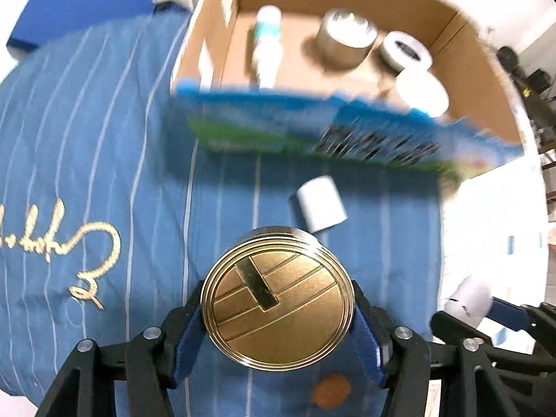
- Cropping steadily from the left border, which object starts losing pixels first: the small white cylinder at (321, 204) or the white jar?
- the small white cylinder
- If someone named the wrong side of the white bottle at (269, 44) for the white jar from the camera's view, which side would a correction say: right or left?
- right
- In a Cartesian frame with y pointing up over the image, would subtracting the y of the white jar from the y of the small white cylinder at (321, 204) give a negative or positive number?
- negative
